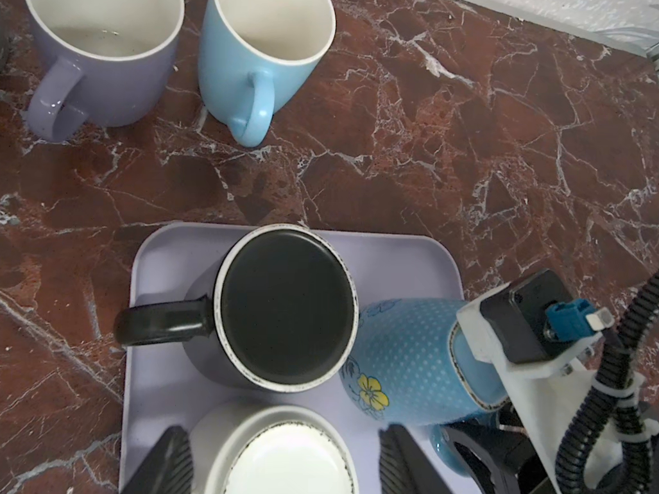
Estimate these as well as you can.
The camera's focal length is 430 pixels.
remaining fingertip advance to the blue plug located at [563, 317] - 81 mm
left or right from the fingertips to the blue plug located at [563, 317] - right
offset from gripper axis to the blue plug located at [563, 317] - right by 119 mm; down by 34 mm
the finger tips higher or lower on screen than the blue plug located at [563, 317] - lower
